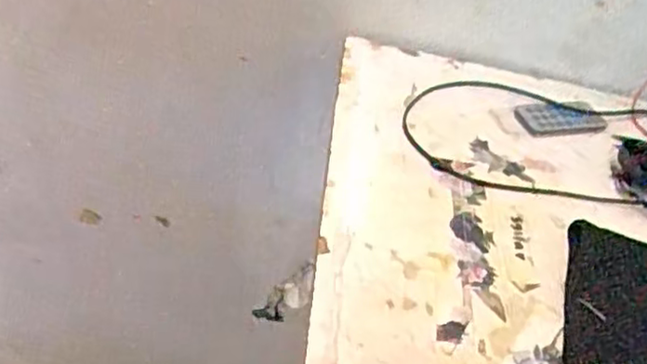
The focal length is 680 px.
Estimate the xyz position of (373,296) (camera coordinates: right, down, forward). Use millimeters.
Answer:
(32, 75, 439)

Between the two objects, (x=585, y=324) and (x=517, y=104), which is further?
(x=517, y=104)

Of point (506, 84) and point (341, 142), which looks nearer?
point (341, 142)

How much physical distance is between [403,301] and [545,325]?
94 mm

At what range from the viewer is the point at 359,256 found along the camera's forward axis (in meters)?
0.46

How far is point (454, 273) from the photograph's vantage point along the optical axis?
0.46 metres

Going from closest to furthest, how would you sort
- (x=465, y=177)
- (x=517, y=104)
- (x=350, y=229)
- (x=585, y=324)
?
(x=585, y=324) < (x=350, y=229) < (x=465, y=177) < (x=517, y=104)

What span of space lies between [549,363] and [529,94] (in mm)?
288

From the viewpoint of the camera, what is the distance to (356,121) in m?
0.57

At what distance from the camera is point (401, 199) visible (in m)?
0.51

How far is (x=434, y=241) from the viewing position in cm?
48.0

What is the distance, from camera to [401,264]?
46.1cm

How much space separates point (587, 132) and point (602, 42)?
116mm

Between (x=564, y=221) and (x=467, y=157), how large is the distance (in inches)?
3.65

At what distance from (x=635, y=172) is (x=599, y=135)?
57 mm

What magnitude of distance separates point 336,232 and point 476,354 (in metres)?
0.12

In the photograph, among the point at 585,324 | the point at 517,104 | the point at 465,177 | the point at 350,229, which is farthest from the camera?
the point at 517,104

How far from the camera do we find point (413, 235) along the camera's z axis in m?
0.48

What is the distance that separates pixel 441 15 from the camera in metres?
0.64

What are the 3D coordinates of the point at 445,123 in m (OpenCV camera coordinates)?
(0.105, -0.050, 0.578)

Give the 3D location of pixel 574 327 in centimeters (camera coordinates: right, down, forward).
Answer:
(16.3, 9.4, 43.8)

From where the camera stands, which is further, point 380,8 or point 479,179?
point 380,8

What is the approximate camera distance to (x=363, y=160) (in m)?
0.53
